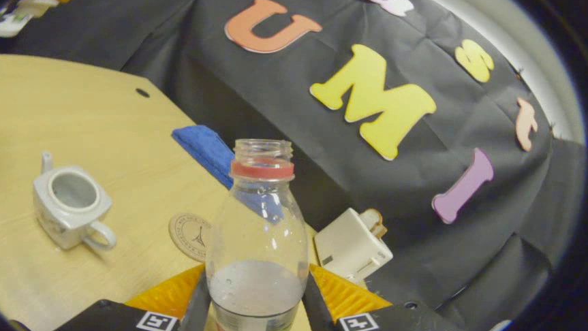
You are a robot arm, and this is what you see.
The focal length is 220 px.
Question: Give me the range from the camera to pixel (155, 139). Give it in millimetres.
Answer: 424mm

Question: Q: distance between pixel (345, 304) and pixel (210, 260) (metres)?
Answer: 0.08m

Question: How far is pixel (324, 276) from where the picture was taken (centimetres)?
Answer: 12cm

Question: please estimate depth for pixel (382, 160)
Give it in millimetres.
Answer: 653mm

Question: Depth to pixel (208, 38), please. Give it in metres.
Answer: 0.68m

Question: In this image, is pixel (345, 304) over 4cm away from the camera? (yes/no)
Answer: yes

